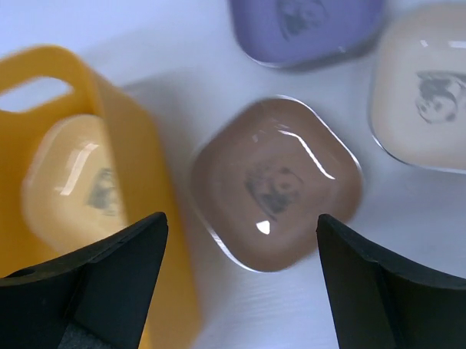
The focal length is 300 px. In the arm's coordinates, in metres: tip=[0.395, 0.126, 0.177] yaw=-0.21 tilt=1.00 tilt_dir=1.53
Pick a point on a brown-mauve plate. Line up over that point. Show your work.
Brown-mauve plate: at (276, 182)
Where the gripper would land: (288, 217)
Error right in the image ≈ -0.012 m
Error up in the image ≈ 0.035 m
Image right, in the arm's axes = (cos(yaw), sin(yaw)) = (cos(-0.21), sin(-0.21)) = (0.978, -0.208)
Image up, in the arm's axes = (-sin(yaw), cos(yaw)) = (0.208, 0.978)
Move = error right * image right + error up * image up = -0.012 * (0.978, -0.208) + 0.035 * (0.208, 0.978) = (-0.004, 0.037) m
New position = tip + move = (0.395, 0.126) + (-0.004, 0.037) = (0.391, 0.163) m
Length of the move = sqrt((-0.004)^2 + 0.037^2) = 0.037 m
Lined up before the move (within 0.02 m)? 0.037 >= 0.02, so no
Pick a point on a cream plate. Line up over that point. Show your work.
Cream plate: at (437, 96)
Where the gripper would land: (288, 217)
Error right in the image ≈ 0.141 m
Error up in the image ≈ 0.115 m
Image right, in the arm's axes = (cos(yaw), sin(yaw)) = (cos(-0.21), sin(-0.21)) = (0.978, -0.208)
Image up, in the arm's axes = (-sin(yaw), cos(yaw)) = (0.208, 0.978)
Move = error right * image right + error up * image up = 0.141 * (0.978, -0.208) + 0.115 * (0.208, 0.978) = (0.162, 0.083) m
New position = tip + move = (0.395, 0.126) + (0.162, 0.083) = (0.557, 0.209) m
Length of the move = sqrt(0.162^2 + 0.083^2) = 0.182 m
Lined up before the move (within 0.02 m)? 0.182 >= 0.02, so no
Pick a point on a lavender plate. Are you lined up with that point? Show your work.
Lavender plate: at (307, 27)
Where the gripper would land: (288, 217)
Error right in the image ≈ 0.022 m
Error up in the image ≈ 0.199 m
Image right, in the arm's axes = (cos(yaw), sin(yaw)) = (cos(-0.21), sin(-0.21)) = (0.978, -0.208)
Image up, in the arm's axes = (-sin(yaw), cos(yaw)) = (0.208, 0.978)
Move = error right * image right + error up * image up = 0.022 * (0.978, -0.208) + 0.199 * (0.208, 0.978) = (0.063, 0.190) m
New position = tip + move = (0.395, 0.126) + (0.063, 0.190) = (0.458, 0.316) m
Length of the move = sqrt(0.063^2 + 0.190^2) = 0.200 m
Lined up (within 0.02 m)? 0.200 >= 0.02, so no
